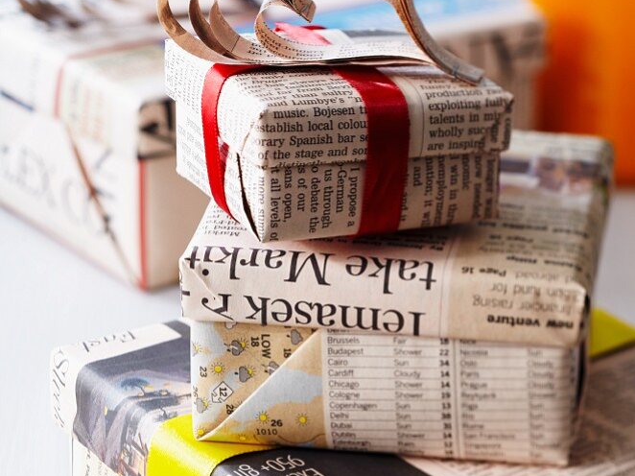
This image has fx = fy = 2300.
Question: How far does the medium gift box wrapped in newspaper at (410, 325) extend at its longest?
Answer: I make the medium gift box wrapped in newspaper at (410, 325) about 4.6 inches.

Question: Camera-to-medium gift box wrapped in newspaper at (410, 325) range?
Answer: Depth: 25.1 inches.

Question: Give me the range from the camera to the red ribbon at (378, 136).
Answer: The depth is 24.8 inches.

